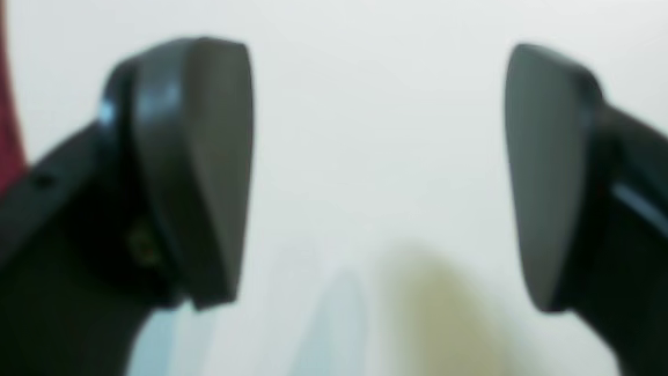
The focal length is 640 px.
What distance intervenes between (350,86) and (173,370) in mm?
83

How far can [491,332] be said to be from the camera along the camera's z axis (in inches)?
6.91

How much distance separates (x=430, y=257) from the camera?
0.566 feet

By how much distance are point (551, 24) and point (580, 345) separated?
0.094 metres

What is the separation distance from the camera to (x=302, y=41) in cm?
16.7

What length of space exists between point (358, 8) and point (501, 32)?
0.142ft

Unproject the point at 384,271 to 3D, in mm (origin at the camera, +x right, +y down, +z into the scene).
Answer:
(14, 22, 170)

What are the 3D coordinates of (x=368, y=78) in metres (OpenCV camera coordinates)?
(0.010, -0.030, 0.170)

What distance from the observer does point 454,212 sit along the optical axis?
0.174 m

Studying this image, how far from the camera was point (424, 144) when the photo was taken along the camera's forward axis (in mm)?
173

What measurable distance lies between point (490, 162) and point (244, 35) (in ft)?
0.249

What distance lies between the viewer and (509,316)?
0.580ft

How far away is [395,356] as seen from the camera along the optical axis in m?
0.170

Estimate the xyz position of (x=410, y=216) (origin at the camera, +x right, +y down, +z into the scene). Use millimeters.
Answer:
(21, 8, 172)

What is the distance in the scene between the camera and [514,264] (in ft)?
0.582

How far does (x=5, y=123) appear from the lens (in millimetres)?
153

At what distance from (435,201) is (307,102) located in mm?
44
